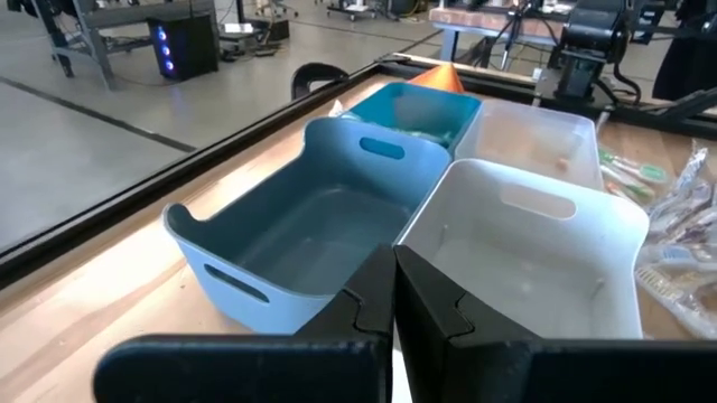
- Sorting the image centre and the white bin located at (529, 236) by x descending, which comes first, the object or the centre? Answer in JSON.
- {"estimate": "the object"}
- With col = 1 - int(2 * x / width), which index would the white bin located at (529, 236) get, column 1 or column 0? Answer in JSON.
- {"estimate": "column 0"}
